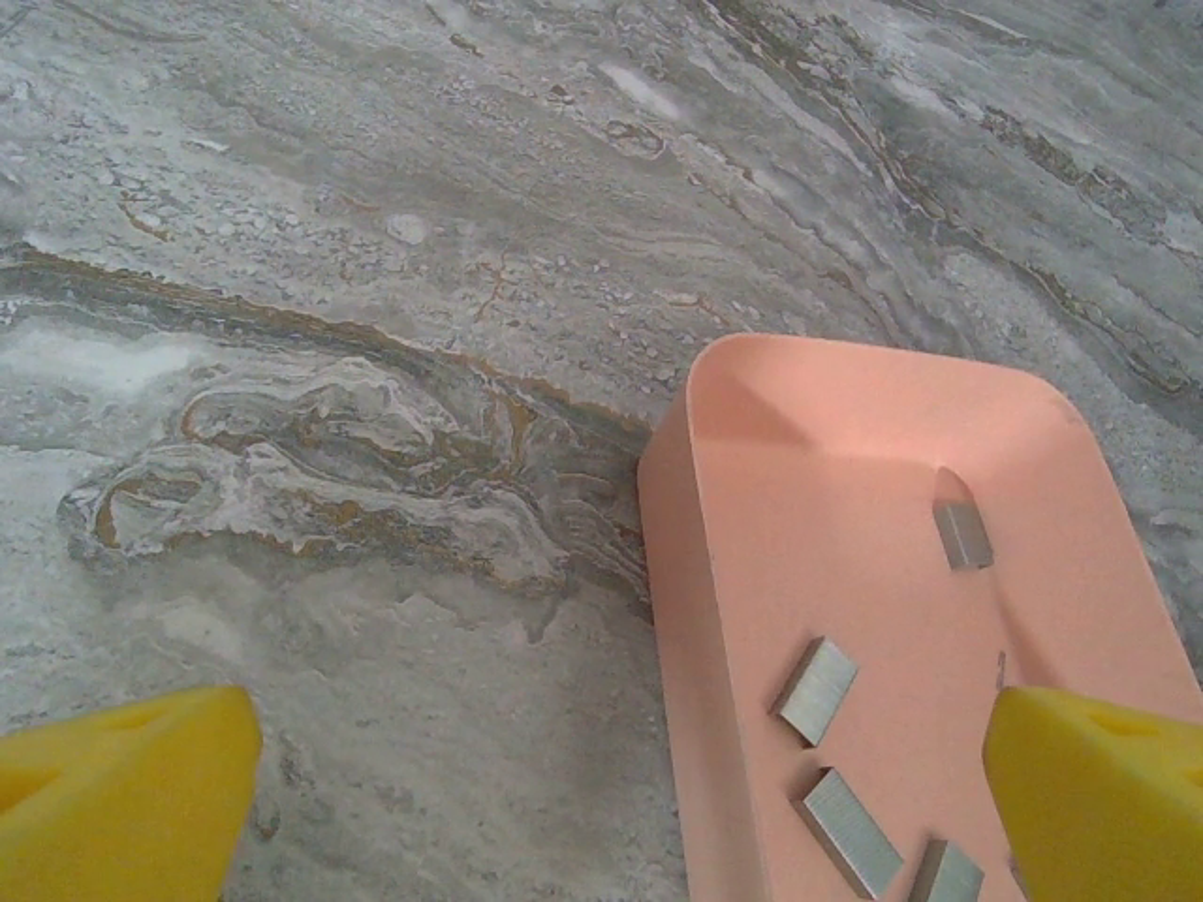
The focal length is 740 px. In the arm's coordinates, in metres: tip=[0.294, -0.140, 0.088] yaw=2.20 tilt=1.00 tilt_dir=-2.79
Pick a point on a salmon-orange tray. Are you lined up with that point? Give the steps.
Salmon-orange tray: pixel (856, 470)
Spot straight below the gripper: (486, 776)
Error right in the picture ~ 0.106 m
Error up in the picture ~ 0.089 m
Picture right, in the arm's axes = (cos(yaw), sin(yaw)) = (cos(2.20), sin(2.20)) = (-0.589, 0.808)
Picture up, in the arm's axes = (-sin(yaw), cos(yaw)) = (-0.808, -0.589)
Move = error right * picture right + error up * picture up = 0.106 * (-0.589, 0.808) + 0.089 * (-0.808, -0.589) = (-0.134, 0.033) m
Target = tip + move = (0.294, -0.140) + (-0.134, 0.033) = (0.160, -0.107) m
Distance to move = sqrt((-0.134)**2 + 0.033**2) = 0.138 m
Lined up (within 0.02 m)? 0.138 >= 0.02, so no
